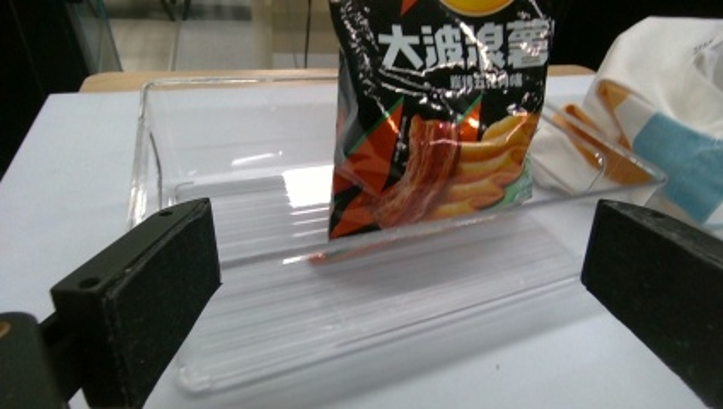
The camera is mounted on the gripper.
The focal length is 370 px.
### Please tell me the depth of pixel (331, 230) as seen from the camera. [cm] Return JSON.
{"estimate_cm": 21.8}

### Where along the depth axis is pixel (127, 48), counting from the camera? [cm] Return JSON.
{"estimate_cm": 223.9}

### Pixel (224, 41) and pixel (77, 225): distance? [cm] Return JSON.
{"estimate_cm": 261.6}

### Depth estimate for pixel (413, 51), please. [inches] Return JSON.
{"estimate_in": 7.2}

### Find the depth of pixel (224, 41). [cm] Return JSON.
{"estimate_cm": 248.5}

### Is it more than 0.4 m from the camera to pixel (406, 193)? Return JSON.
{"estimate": false}

